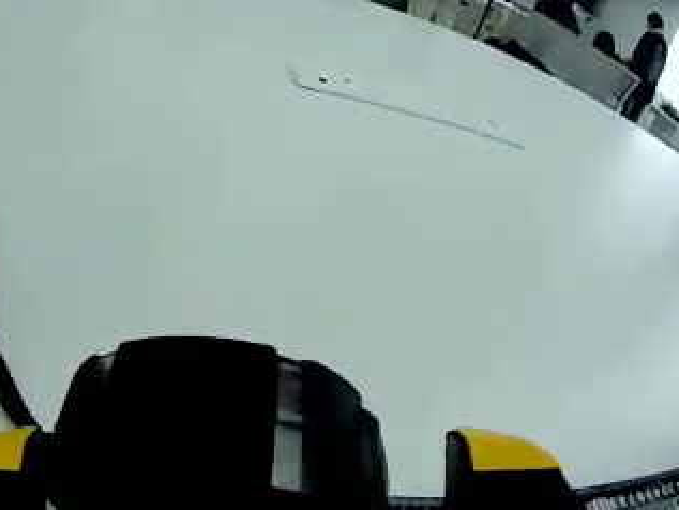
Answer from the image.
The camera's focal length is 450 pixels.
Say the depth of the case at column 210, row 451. 7.5 cm
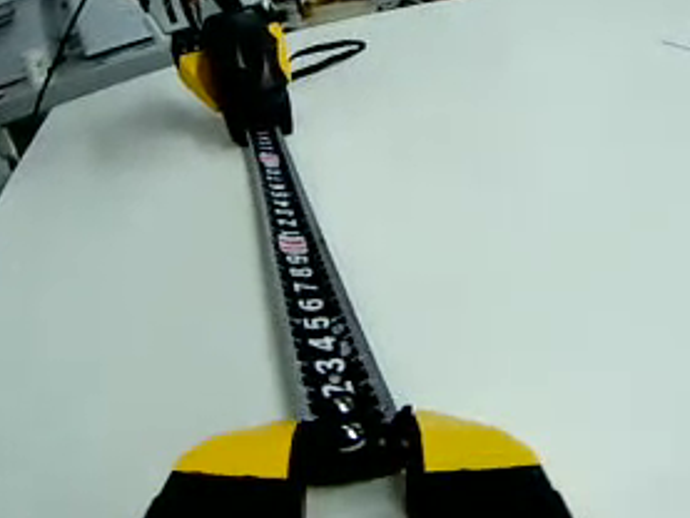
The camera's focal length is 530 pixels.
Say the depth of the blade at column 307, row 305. 16.7 cm
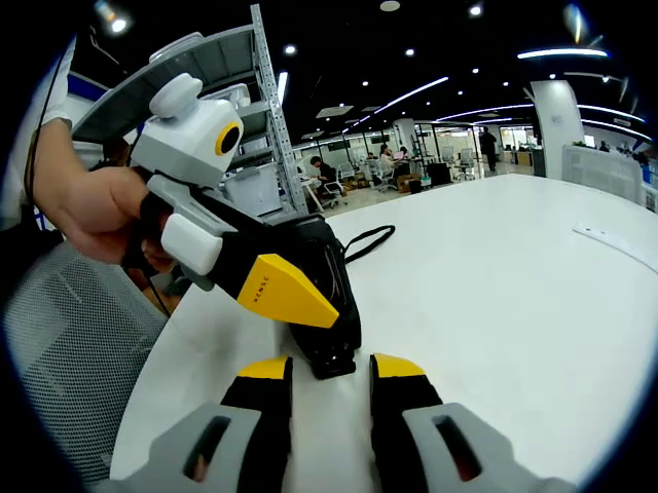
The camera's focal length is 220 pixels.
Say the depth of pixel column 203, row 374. 13.4 cm
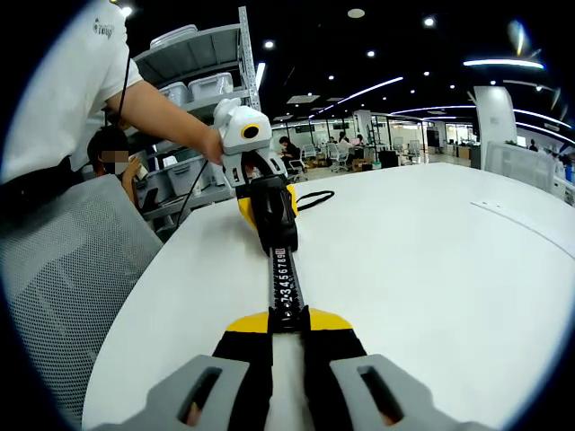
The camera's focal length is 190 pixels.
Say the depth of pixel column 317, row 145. 543.7 cm
